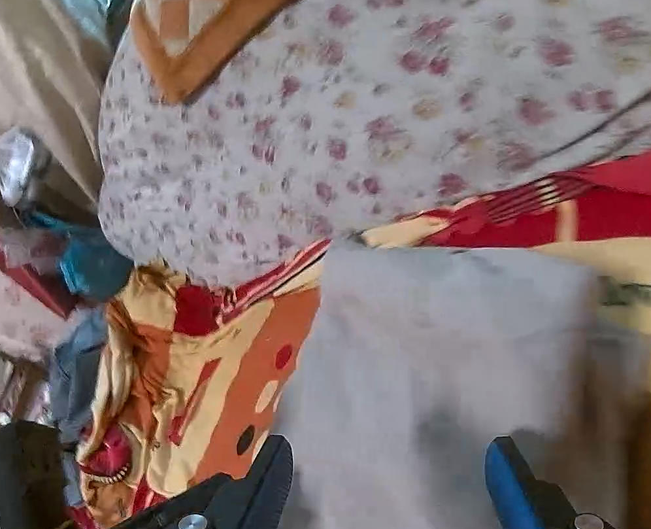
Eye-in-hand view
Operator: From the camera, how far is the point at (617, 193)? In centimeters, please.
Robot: ~26 centimeters
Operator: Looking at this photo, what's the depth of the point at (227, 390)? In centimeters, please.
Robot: ~48 centimeters
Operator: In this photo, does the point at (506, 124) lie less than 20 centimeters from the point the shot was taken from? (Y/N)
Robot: N
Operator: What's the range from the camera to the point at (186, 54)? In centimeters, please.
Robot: ~50 centimeters
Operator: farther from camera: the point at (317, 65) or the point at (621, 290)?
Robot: The point at (317, 65)
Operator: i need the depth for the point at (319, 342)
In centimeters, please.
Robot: ~25 centimeters
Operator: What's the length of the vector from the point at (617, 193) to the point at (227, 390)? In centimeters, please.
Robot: ~47 centimeters
